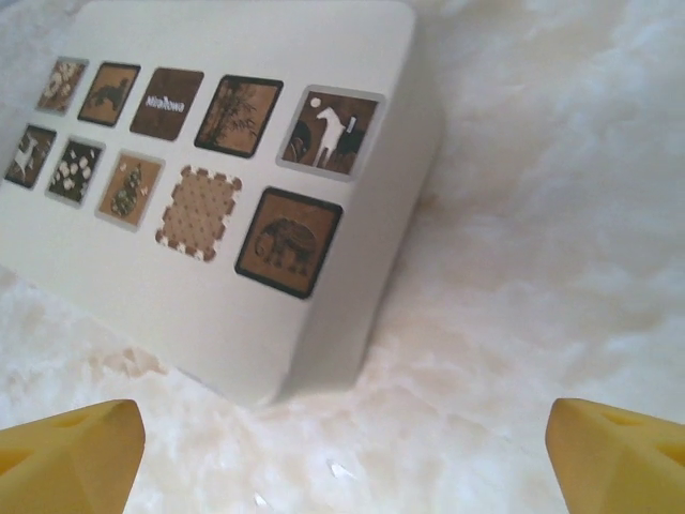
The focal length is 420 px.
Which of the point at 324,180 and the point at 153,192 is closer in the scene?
the point at 324,180

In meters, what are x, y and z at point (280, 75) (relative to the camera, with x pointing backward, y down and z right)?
(-0.189, -0.084, -0.028)

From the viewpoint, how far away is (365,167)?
0.16m

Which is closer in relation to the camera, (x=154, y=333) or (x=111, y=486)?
(x=111, y=486)

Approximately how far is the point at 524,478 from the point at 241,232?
6.59 inches

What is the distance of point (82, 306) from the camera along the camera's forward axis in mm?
209

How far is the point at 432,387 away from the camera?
0.703 ft

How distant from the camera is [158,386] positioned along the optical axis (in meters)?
0.28

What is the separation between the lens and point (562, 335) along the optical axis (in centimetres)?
19.7

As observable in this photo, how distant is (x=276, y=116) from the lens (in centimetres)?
18.4

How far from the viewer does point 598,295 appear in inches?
7.67

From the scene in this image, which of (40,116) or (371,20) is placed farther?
(40,116)

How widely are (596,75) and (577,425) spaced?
206mm

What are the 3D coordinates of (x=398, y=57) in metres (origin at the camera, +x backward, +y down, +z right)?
(-0.167, -0.082, 0.022)

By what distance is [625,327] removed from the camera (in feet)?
0.61

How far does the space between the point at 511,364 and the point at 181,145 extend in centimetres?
19.2

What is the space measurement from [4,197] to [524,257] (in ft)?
1.01

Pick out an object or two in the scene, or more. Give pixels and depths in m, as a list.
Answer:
- box (353, 43): 0.178 m
